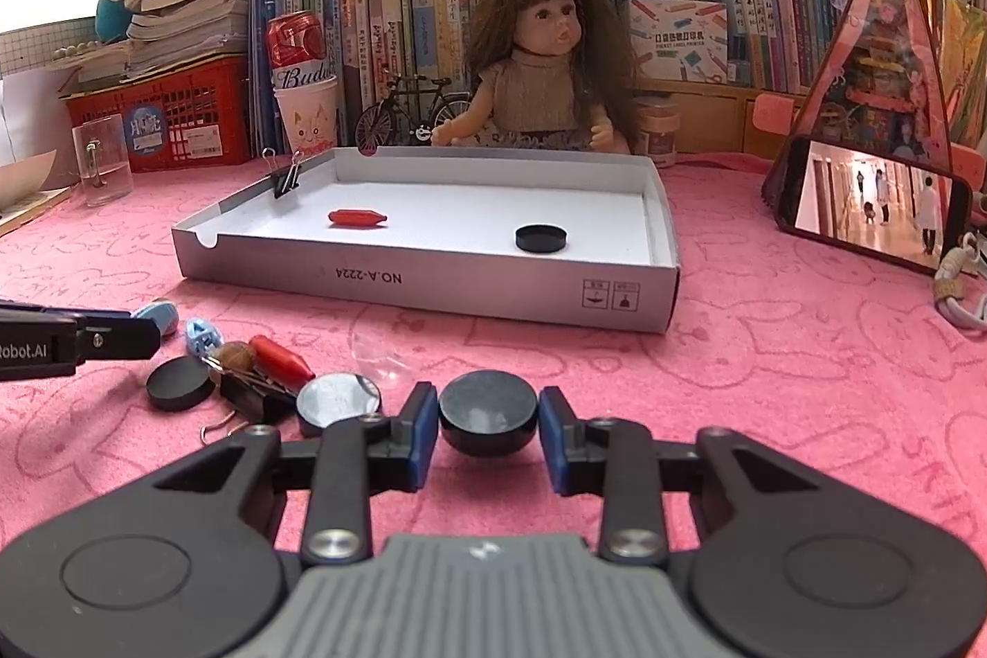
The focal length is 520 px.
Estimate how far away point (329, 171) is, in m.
0.483
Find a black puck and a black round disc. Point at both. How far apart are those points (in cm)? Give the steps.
Black puck: at (533, 239), depth ≈ 33.2 cm
Black round disc: at (486, 411), depth ≈ 15.0 cm
Offset in the image plane ≈ 6.9 cm
Depth offset = 33.2 - 15.0 = 18.2 cm
Distance = √(offset in the image plane² + depth offset²) = √(6.9² + 18.2²) = 19.5 cm
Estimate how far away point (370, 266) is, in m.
0.261
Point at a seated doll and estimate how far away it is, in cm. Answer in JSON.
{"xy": [552, 60], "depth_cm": 48.3}
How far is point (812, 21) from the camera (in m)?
0.497
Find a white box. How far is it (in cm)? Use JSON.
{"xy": [502, 282], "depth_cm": 24.6}
